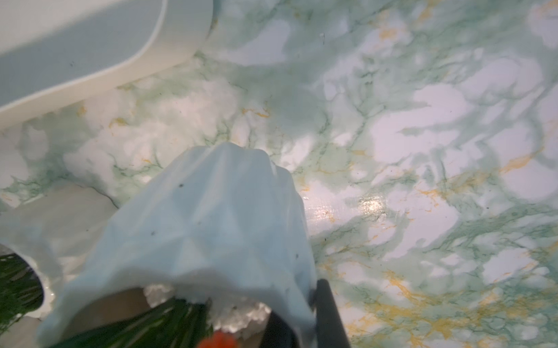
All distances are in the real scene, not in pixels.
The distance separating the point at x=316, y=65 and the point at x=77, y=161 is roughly 10 in.
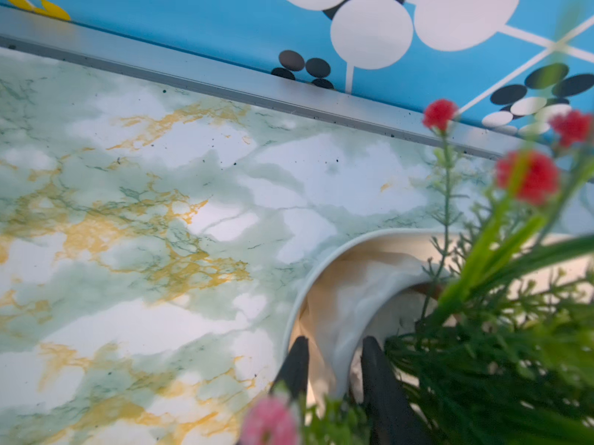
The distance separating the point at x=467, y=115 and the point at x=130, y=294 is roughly 11 in.
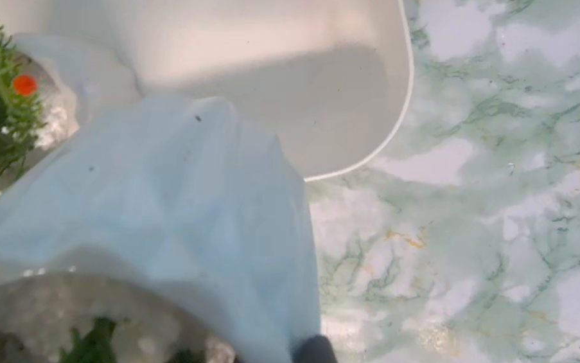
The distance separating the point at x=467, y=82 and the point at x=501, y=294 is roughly 5 in.
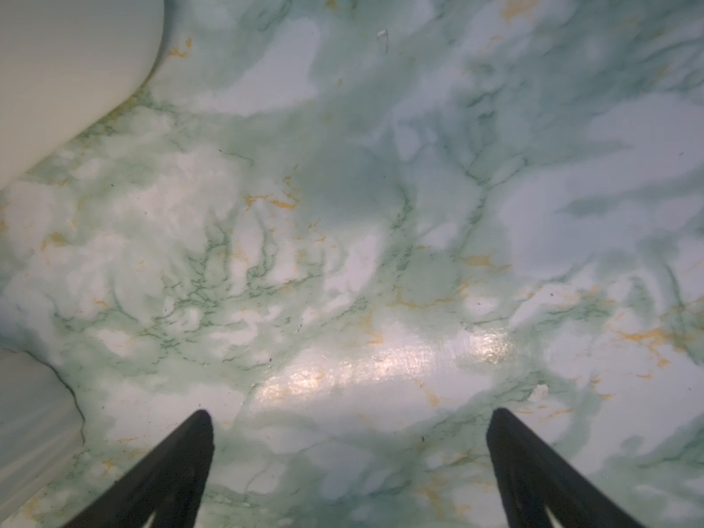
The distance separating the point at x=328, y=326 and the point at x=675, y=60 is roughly 7 in.
